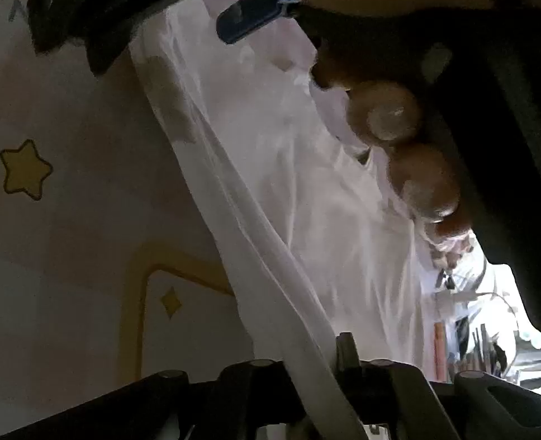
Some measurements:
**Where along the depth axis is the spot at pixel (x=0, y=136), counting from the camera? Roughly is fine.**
roughly 14 centimetres

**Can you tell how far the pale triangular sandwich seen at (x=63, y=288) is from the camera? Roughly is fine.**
not visible

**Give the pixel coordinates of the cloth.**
(x=271, y=194)

